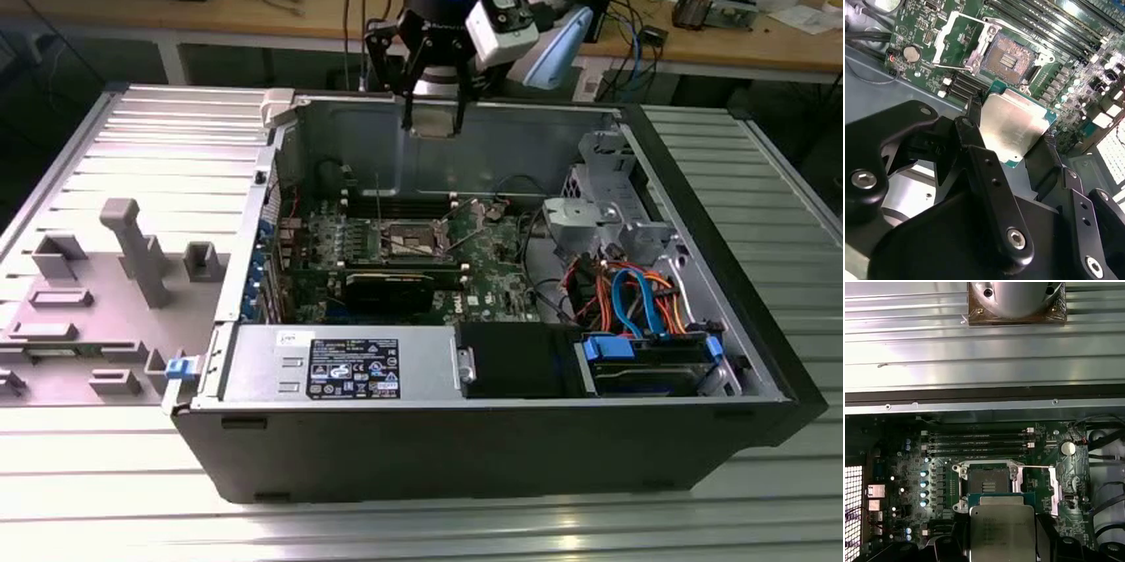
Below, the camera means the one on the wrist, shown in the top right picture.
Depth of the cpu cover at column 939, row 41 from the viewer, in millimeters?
236 mm

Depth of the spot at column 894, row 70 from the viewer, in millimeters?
311 mm

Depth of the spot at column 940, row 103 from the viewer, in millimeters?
325 mm

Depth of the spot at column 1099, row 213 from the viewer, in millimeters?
105 mm

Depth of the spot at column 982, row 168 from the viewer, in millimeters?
82 mm

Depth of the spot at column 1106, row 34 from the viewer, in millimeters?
270 mm

